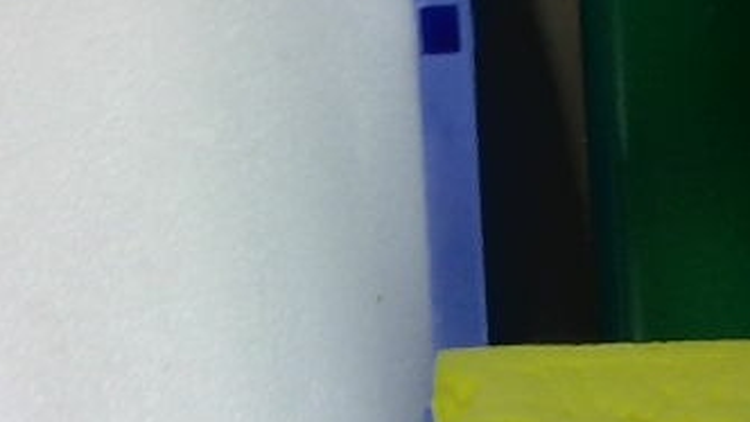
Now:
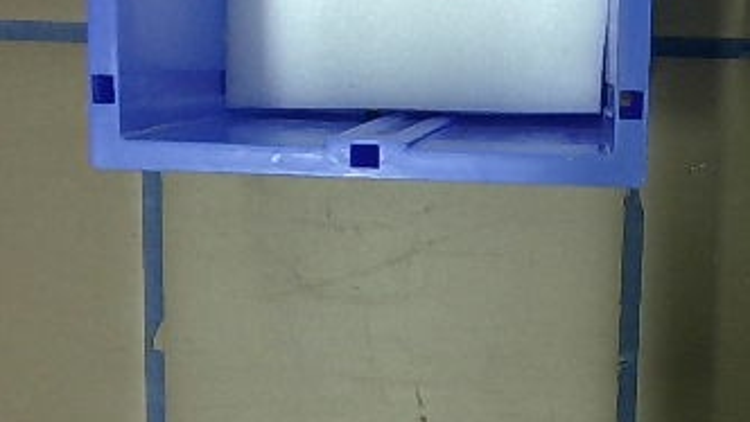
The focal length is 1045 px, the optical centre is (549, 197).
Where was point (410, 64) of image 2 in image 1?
out of view
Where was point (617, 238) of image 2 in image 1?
out of view
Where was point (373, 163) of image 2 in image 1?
out of view
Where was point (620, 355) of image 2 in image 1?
out of view
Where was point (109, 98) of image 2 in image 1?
out of view
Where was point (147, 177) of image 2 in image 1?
out of view
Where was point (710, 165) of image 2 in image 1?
out of view
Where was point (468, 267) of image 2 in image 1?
out of view
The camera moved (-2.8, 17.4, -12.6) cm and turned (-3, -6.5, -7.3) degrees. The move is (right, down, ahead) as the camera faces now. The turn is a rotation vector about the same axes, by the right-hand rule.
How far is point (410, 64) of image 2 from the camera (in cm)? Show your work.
Same point in image 1: out of view, so can't triangulate
Estimated depth ≈ 48.7 cm
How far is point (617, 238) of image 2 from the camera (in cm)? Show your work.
Same point in image 1: out of view, so can't triangulate
Estimated depth ≈ 51.6 cm
